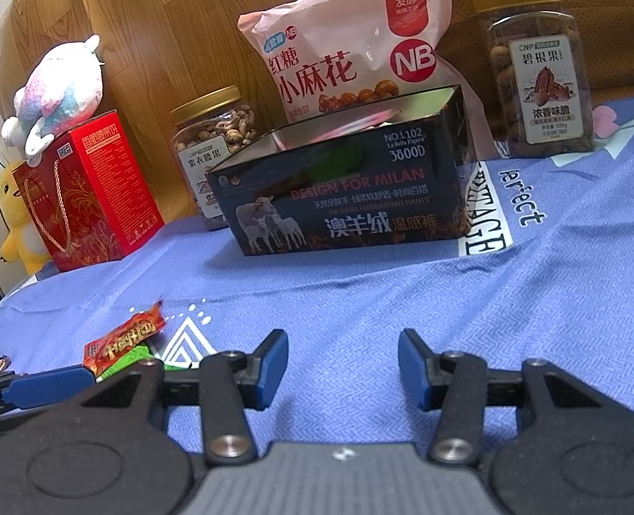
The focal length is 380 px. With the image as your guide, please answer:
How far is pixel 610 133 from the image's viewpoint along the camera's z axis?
0.28m

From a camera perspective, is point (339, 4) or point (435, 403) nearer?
point (435, 403)

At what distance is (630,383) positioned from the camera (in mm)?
99

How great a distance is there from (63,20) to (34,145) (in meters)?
0.26

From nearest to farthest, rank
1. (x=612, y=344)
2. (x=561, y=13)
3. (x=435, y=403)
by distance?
(x=435, y=403)
(x=612, y=344)
(x=561, y=13)

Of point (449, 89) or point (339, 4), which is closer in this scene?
point (449, 89)

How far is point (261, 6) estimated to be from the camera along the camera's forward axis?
380 mm

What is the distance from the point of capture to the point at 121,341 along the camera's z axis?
24.9 centimetres

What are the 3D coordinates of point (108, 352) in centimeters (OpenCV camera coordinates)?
(-15.5, 7.0, 24.4)

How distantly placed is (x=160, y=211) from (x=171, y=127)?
0.447ft

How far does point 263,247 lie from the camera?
0.32m

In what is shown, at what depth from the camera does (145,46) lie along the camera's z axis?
0.44 meters

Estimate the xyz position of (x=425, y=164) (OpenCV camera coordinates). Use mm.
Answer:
(66, -57, 219)

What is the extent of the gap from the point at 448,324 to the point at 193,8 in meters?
0.47

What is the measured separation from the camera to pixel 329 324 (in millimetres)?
201

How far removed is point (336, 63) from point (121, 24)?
36.0 centimetres

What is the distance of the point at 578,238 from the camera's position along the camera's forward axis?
0.17 metres

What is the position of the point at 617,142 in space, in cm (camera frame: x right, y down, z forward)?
(26.0, -9.9, 24.1)

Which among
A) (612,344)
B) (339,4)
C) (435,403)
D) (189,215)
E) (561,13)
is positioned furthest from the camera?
(189,215)

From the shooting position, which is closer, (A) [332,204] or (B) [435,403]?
(B) [435,403]

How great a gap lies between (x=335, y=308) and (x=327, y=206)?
8.8 cm

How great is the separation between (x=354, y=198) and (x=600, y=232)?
0.16 m

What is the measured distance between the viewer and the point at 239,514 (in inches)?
1.75
